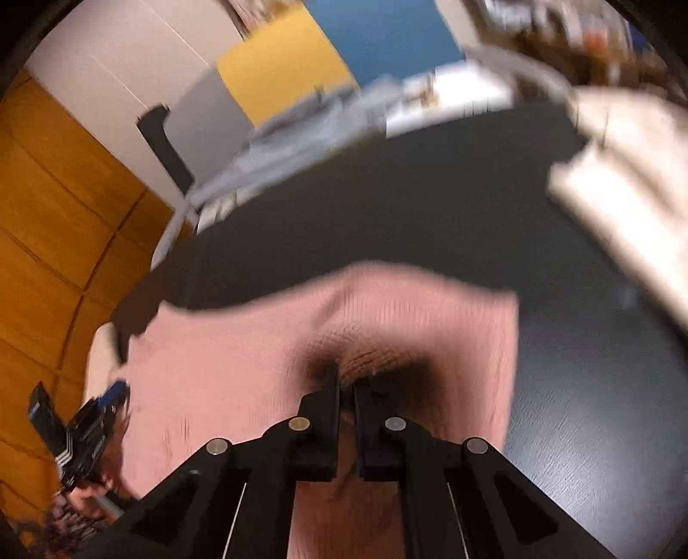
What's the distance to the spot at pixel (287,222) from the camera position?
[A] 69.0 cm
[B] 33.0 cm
[B] 33.0 cm
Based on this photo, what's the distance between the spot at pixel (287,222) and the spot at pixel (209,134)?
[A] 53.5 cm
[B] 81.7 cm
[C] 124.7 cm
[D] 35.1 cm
[B] 81.7 cm
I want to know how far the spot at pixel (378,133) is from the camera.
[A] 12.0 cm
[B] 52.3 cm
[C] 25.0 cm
[B] 52.3 cm
